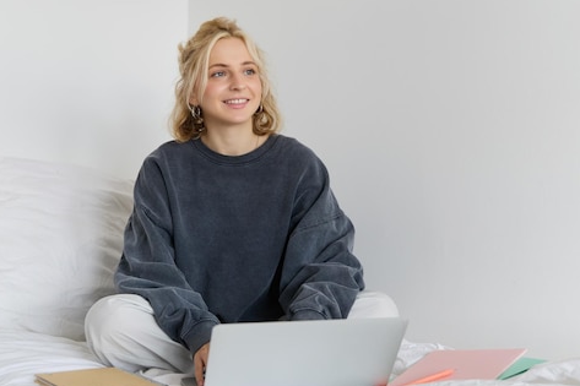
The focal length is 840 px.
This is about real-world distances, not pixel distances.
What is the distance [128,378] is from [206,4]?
1.48 m

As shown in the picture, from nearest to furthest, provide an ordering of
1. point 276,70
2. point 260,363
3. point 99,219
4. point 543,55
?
point 260,363
point 543,55
point 99,219
point 276,70

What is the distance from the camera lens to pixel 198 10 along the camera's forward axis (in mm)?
2470

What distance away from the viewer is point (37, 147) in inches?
81.3

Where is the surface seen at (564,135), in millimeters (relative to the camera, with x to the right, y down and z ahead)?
(494, -104, 1526)

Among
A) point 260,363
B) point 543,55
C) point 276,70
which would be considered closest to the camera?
point 260,363

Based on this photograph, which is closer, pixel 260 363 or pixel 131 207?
pixel 260 363

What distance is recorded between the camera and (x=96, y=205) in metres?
1.89

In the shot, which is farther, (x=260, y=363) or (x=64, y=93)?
(x=64, y=93)

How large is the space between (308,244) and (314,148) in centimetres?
55

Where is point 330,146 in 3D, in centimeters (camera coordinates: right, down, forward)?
(10, -11, 203)

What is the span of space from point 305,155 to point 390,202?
0.28 metres

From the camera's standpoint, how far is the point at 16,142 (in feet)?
6.63

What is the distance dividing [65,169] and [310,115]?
2.01ft

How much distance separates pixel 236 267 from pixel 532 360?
59cm

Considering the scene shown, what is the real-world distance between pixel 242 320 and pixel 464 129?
0.59 m

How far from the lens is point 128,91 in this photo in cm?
231

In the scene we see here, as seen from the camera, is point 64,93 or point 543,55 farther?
point 64,93

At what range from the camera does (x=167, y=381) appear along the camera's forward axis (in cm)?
127

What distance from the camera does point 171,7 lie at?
2456 millimetres

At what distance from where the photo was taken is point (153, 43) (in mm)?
2390

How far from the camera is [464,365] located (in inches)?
47.2

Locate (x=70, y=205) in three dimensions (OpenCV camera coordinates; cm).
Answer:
(-49, 3, 185)
